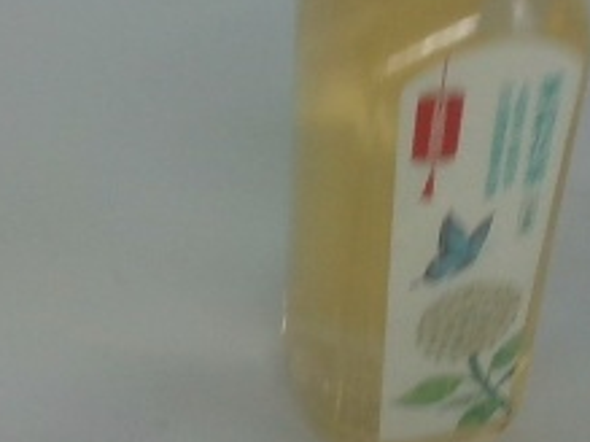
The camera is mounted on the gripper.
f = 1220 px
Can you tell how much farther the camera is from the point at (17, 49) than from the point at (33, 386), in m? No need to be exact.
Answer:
0.18 m
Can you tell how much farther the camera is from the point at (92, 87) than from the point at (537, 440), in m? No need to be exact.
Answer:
0.16 m
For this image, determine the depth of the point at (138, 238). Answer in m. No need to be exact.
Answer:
0.42 m
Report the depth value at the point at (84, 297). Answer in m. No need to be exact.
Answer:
0.39 m
